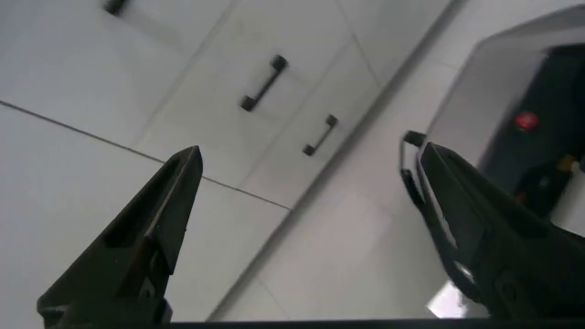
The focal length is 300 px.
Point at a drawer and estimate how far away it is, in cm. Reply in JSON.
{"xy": [287, 169], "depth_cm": 63.5}
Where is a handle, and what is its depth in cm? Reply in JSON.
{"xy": [279, 63], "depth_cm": 47.3}
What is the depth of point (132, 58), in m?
0.347
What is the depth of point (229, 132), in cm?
48.8
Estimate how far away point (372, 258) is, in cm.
70.8
